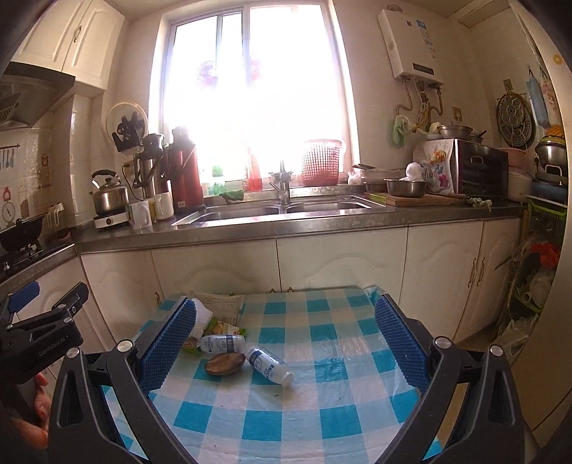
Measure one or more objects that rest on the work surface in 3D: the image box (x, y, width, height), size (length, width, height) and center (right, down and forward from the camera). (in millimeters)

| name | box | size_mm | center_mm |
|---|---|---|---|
| white plastic bottle | [245, 346, 49, 41] | [93, 33, 41] | [-31, 232, 322] |
| brown oval object | [204, 352, 42, 24] | [72, 43, 26] | [-108, 243, 334] |

